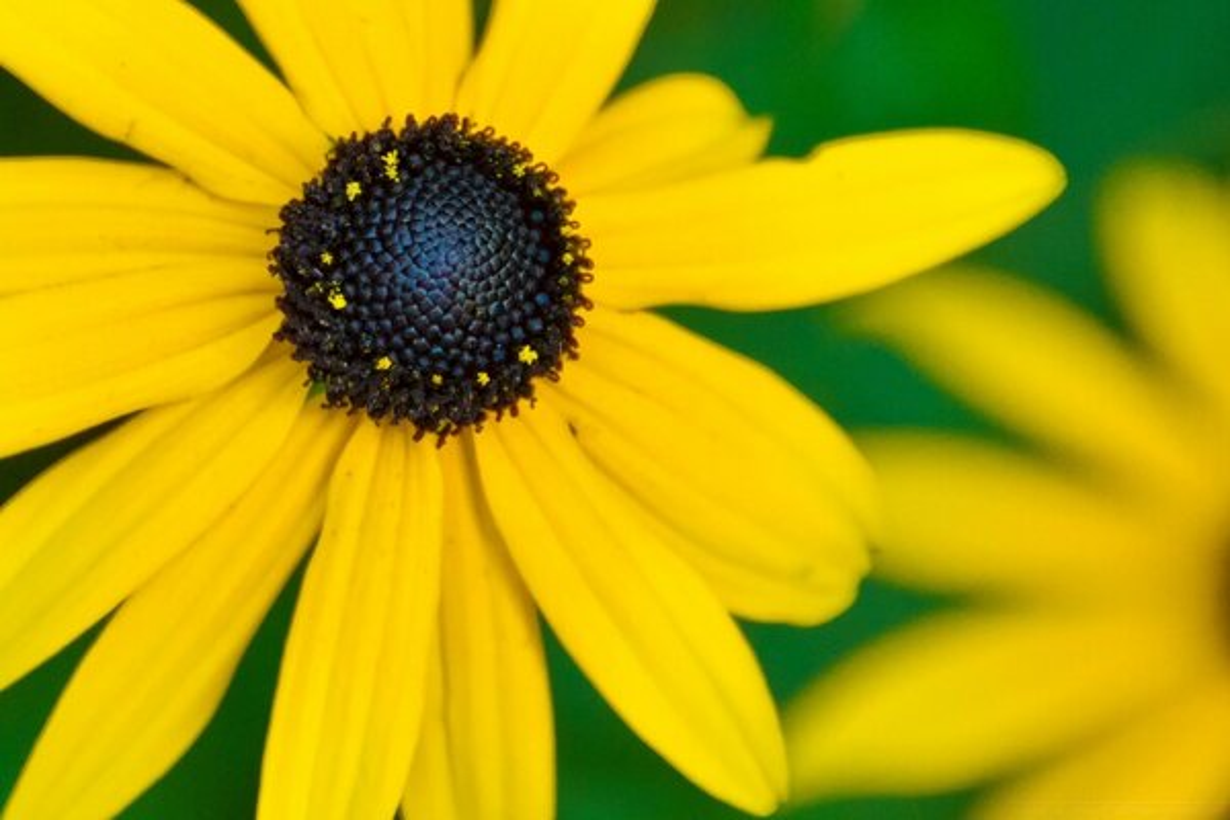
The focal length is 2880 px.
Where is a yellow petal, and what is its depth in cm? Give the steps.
Pixel: (814, 222)
Edge pixels: (593, 259), (1060, 173)
Size in the image = sqrt((1060 - 593)^2 + (259 - 173)^2) = 475 px
Real size: about 2.4 cm
Distance from the camera = focal length * real size / size in the image = 2880 * 2.4 / 475 = 14.6 cm
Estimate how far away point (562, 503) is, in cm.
14.4
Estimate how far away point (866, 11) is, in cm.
16.7
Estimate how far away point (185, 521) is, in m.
0.140
